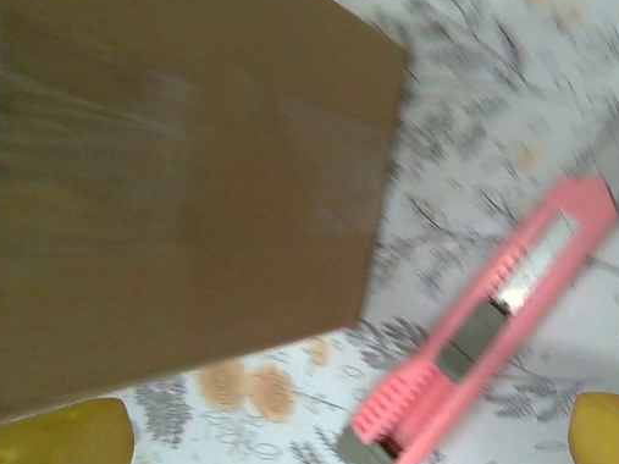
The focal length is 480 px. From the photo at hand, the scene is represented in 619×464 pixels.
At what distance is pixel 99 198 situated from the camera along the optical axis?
0.118 metres

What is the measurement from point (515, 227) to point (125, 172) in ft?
0.468

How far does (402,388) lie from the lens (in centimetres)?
19.6

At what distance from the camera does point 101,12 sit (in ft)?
0.363

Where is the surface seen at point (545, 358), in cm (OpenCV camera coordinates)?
(9.0, 4.8, 17.5)

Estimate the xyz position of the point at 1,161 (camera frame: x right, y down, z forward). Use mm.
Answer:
(-63, -14, 101)

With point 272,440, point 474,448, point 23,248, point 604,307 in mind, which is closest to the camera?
point 23,248

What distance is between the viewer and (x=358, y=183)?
0.202 metres

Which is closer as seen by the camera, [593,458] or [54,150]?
[593,458]

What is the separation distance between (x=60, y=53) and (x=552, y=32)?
170mm

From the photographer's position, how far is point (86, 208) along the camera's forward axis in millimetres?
116

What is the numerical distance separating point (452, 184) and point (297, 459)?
16.0 centimetres

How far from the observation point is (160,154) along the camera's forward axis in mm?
128

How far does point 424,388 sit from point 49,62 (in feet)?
0.557

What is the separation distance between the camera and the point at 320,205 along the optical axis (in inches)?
7.23

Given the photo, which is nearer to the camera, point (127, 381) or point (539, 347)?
point (127, 381)

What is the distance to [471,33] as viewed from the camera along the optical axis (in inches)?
7.84

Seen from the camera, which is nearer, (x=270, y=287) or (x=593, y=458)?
(x=593, y=458)

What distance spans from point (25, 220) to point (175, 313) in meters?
0.048

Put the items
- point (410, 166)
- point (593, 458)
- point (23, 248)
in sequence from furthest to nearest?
point (410, 166), point (23, 248), point (593, 458)

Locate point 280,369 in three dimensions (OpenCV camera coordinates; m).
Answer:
(-0.016, 0.074, 0.256)

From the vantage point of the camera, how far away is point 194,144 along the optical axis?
135 millimetres

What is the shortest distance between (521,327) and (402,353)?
5.8cm
